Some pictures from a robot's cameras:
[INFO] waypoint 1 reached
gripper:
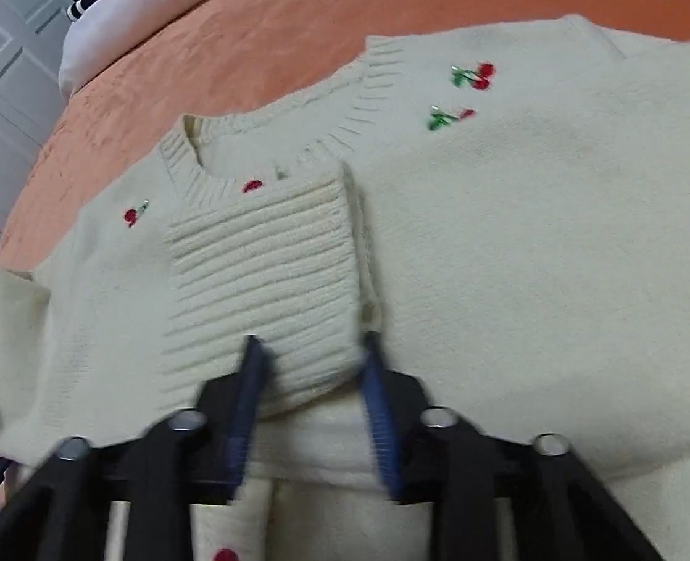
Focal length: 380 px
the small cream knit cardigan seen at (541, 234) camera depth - 11.5 centimeters
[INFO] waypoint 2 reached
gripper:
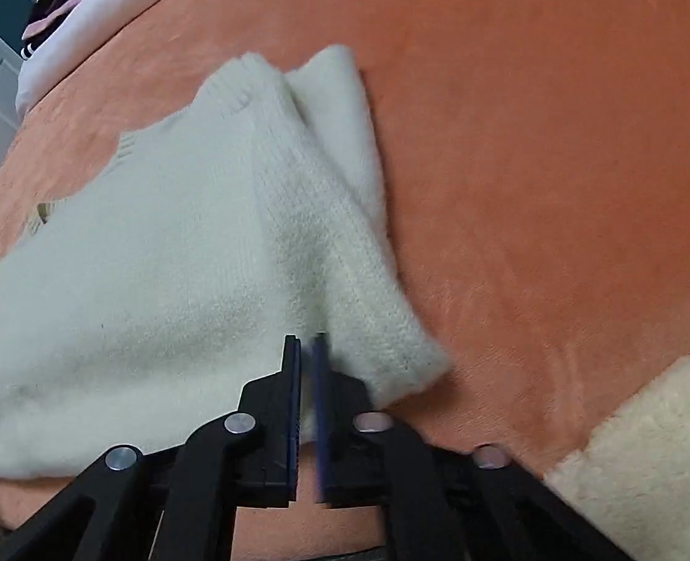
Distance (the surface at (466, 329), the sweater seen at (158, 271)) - 13.4 centimeters
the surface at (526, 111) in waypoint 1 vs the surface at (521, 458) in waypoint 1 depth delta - 6.5 centimeters
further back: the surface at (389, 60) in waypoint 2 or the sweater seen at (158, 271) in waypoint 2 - the surface at (389, 60) in waypoint 2
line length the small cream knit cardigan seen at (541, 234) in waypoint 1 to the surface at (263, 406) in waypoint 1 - 10.7 centimeters
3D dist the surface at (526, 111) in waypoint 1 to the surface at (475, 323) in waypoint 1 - 9.1 centimeters
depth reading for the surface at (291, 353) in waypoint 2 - 10.7 centimeters
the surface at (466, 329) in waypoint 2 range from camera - 11.9 centimeters
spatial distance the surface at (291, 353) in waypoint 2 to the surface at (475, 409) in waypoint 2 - 5.8 centimeters
